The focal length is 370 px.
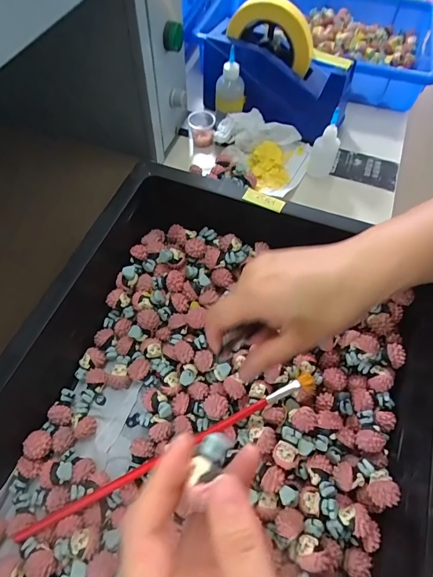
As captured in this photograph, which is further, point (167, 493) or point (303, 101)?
point (303, 101)

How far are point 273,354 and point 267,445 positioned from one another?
3.53 inches

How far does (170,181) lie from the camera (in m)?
0.359

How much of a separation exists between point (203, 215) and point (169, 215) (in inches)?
1.49

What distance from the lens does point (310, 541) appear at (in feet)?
0.796

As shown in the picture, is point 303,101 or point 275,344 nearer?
point 275,344

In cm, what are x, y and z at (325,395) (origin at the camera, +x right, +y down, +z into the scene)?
(9.1, 9.0, 30.5)

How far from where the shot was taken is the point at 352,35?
2.041 feet

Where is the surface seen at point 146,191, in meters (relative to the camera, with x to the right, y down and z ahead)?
(-0.072, -0.099, 0.374)

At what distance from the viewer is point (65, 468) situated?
28.2cm

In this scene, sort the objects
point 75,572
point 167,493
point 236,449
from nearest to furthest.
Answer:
1. point 167,493
2. point 75,572
3. point 236,449

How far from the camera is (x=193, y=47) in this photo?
63.4 cm

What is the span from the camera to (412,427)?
0.288m

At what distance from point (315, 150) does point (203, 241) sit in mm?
212

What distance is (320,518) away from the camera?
0.838 ft

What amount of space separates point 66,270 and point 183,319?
4.29 inches

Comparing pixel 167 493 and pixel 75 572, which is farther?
pixel 75 572

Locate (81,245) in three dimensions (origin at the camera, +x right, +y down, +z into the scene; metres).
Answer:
(-0.115, -0.037, 0.313)

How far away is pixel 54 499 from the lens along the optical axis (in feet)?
0.902

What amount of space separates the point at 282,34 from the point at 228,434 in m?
0.490

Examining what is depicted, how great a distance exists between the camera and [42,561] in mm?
245

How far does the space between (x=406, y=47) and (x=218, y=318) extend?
0.662m

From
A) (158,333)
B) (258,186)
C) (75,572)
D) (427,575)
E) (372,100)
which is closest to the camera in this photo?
(427,575)
